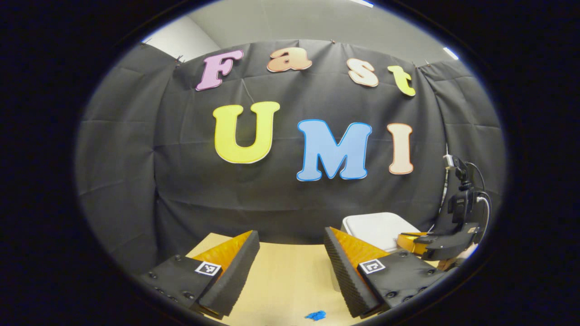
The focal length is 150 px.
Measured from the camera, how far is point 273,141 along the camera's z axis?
694mm

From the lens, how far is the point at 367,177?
687mm

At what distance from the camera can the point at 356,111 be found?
0.66 meters

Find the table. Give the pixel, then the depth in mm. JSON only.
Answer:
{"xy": [290, 276], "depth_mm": 438}

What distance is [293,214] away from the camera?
0.71 meters

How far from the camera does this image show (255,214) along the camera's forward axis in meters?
0.71

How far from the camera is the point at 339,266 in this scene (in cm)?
7.6

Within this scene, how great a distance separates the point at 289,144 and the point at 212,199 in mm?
542

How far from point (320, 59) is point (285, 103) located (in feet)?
1.35

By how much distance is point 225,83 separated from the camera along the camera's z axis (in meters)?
0.67

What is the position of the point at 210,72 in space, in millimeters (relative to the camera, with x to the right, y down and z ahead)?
(-514, -689, 644)

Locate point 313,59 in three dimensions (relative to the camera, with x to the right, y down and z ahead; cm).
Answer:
(13.6, -71.4, 62.5)

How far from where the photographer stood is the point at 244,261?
0.09 metres

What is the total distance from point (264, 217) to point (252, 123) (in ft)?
1.81

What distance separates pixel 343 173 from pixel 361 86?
0.57 meters
